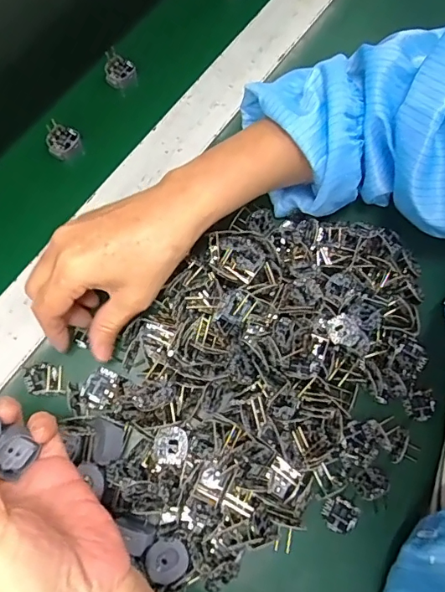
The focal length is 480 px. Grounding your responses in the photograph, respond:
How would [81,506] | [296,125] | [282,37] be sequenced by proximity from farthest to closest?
[282,37], [296,125], [81,506]

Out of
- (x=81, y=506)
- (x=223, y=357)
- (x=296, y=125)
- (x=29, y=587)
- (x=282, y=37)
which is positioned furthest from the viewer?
(x=282, y=37)

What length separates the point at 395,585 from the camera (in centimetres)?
30.4

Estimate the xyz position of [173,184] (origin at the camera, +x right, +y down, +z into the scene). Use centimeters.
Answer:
(-3.3, -7.4, 31.5)

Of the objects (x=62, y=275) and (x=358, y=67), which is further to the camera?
(x=358, y=67)

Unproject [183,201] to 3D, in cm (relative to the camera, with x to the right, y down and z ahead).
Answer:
(-2.5, -6.2, 30.9)

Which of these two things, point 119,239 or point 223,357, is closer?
point 119,239

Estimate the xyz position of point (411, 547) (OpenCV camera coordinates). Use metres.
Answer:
(0.119, 0.157, 0.313)

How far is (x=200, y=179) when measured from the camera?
31.5 centimetres

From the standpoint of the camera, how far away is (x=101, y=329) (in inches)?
13.36

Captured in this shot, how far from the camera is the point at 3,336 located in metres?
0.369

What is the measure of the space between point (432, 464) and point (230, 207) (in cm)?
23.5

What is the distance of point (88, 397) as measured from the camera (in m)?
0.357

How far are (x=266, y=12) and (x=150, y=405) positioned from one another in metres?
0.373

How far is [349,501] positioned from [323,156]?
0.243m

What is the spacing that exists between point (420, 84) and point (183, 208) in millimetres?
177

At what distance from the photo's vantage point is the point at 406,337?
37.0cm

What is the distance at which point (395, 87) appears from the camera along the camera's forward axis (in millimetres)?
336

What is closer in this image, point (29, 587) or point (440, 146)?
point (29, 587)

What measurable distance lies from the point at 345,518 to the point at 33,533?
0.209 m

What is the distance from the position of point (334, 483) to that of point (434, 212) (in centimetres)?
20.4

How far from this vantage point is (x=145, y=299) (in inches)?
12.87

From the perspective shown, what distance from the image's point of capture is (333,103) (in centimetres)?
31.7
